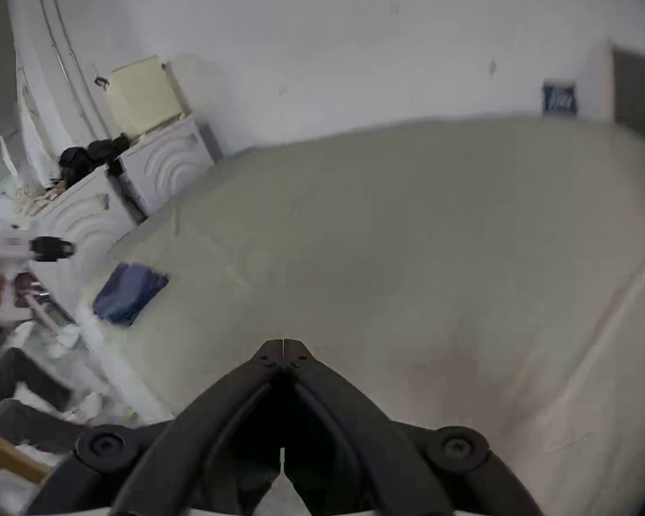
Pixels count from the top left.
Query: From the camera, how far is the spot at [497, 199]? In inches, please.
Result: 16.2 inches
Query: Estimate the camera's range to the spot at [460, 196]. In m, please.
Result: 0.454 metres
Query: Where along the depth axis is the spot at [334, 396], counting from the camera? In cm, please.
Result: 7.3 centimetres
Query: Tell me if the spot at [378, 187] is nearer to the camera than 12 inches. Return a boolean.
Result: False
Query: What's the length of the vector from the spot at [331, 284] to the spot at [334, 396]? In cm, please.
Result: 31.8 centimetres
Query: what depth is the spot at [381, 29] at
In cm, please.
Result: 72.7 centimetres
